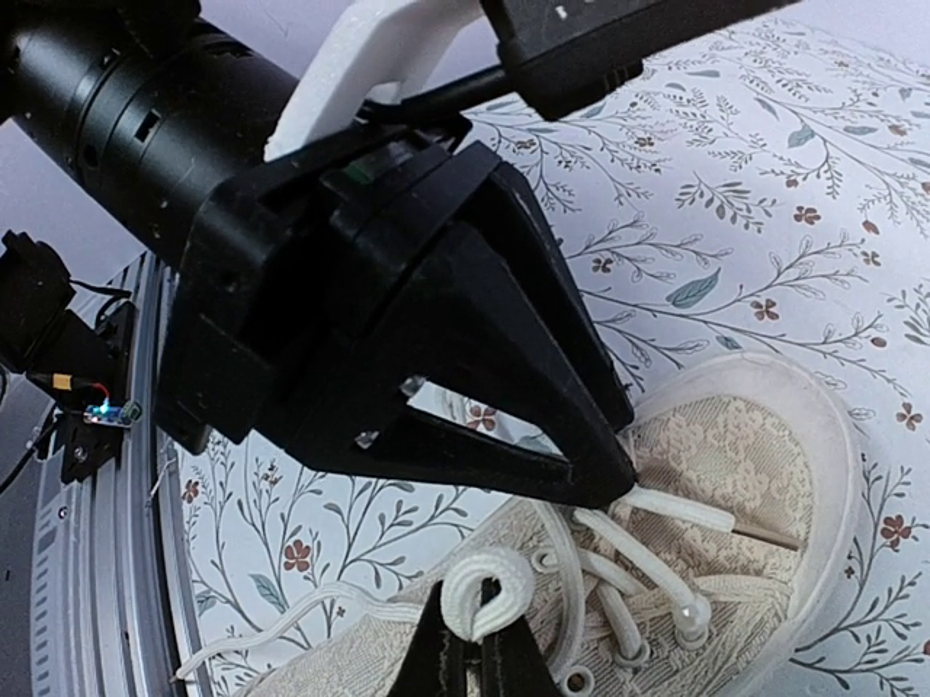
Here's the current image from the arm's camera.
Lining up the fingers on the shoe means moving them 0.049 metres right and 0.006 metres down.
